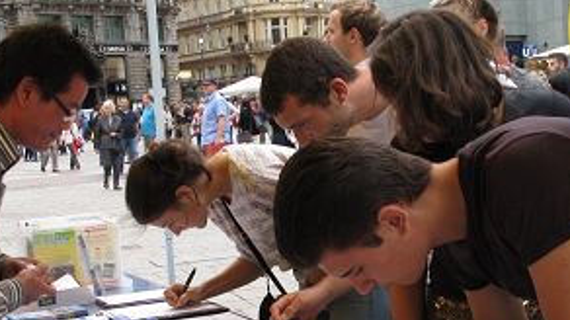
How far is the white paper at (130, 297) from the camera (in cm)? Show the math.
Endpoints: (96, 303), (163, 294)
Physical span ≈ 24.4 cm
Span in pixels = √((163 - 96)² + (303 - 294)²) = 68 px
Focal length ≈ 870 px
Distance = focal length · physical span / span in pixels = 870 · 24.4 / 68 = 312.2 cm
